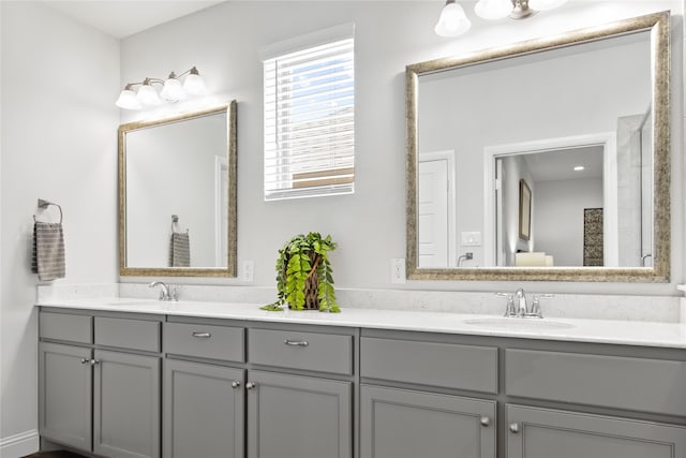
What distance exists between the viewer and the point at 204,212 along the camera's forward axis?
3031 mm

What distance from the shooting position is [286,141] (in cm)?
278

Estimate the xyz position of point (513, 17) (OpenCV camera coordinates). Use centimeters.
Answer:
(73, -90, 215)

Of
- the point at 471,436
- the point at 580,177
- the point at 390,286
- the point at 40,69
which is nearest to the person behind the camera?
the point at 471,436

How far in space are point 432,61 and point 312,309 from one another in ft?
4.28

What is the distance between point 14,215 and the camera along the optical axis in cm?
281

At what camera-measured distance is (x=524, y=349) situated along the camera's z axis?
1.62m

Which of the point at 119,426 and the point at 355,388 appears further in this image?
the point at 119,426

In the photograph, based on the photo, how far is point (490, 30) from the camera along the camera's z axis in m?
2.26

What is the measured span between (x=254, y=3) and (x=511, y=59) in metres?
1.54

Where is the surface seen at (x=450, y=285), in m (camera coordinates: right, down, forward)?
(0.49, 0.26, 2.29)

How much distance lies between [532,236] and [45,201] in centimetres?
270

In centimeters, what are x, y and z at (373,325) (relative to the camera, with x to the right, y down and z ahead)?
(11, 36, 186)

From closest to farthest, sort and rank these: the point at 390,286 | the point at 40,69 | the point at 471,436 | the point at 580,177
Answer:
1. the point at 471,436
2. the point at 580,177
3. the point at 390,286
4. the point at 40,69

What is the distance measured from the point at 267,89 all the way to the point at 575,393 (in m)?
2.15

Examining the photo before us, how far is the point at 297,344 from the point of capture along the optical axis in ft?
6.62

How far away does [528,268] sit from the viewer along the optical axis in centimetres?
213

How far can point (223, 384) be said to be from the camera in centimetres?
221

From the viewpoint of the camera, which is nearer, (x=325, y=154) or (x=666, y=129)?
(x=666, y=129)

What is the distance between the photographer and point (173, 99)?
3037 mm

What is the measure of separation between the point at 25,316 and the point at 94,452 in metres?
0.86

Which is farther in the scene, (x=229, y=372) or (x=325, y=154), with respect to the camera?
(x=325, y=154)

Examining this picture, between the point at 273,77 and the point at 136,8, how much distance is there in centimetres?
104
